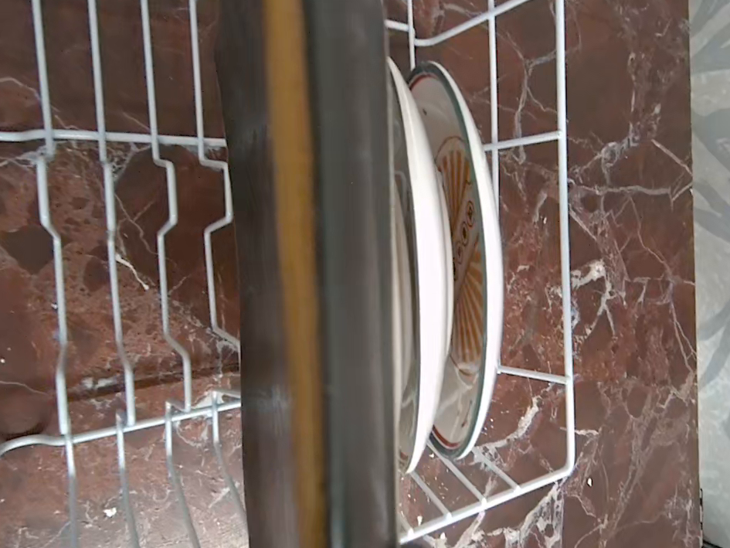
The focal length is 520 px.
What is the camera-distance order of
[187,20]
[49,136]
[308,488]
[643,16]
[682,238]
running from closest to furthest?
[308,488] → [49,136] → [187,20] → [643,16] → [682,238]

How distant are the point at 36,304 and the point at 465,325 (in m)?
0.23

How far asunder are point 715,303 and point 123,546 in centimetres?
69.7

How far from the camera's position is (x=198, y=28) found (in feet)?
1.05

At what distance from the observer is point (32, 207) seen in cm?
28.2

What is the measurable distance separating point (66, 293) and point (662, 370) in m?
0.58

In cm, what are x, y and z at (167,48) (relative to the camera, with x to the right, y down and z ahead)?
(-11.8, -12.6, 31.2)

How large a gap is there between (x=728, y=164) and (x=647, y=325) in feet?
0.77

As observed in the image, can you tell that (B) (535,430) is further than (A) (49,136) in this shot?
Yes

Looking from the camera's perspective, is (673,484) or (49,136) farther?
(673,484)

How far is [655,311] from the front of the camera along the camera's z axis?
0.57 meters

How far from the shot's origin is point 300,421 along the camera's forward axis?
6.8 cm

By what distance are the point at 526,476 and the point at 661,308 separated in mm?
246

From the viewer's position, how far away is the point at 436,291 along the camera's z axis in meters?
0.19

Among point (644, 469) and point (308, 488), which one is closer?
point (308, 488)

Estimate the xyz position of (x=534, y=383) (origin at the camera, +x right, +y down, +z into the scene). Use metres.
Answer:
(0.157, 0.095, 0.478)

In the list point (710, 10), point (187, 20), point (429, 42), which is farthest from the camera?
point (710, 10)

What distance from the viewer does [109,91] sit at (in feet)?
0.98

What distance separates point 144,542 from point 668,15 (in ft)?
2.20

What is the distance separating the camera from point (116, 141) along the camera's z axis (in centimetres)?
30.0

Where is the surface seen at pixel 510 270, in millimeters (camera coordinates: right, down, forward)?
(128, -3, 459)

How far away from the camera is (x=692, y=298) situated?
0.60 meters

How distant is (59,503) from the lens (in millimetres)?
292
